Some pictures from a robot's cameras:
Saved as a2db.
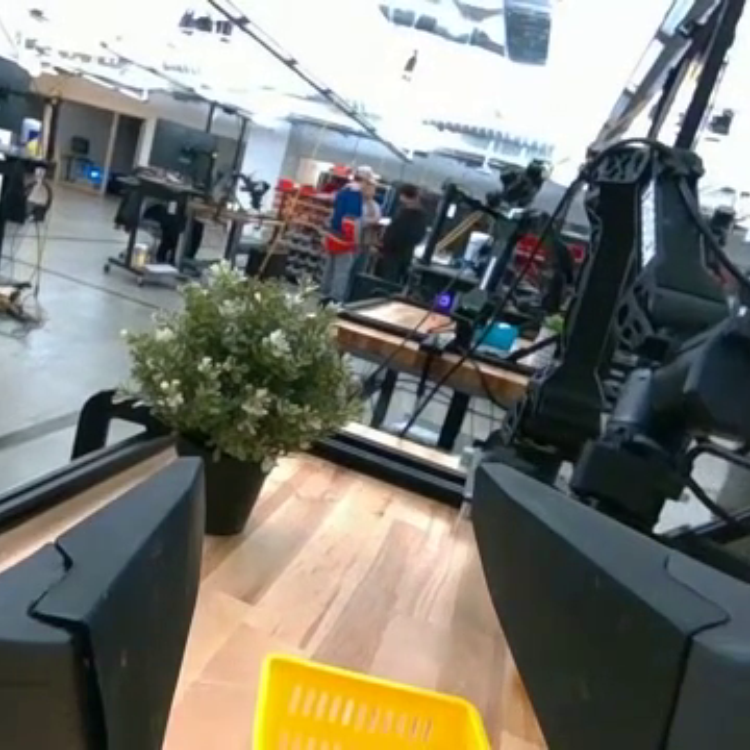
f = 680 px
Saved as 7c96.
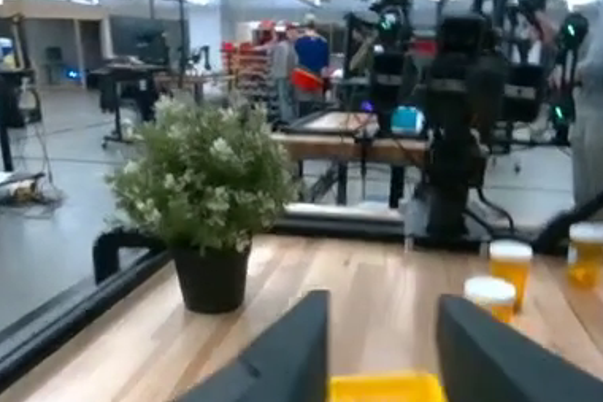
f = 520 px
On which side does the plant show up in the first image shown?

Left.

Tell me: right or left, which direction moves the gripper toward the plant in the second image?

Left.

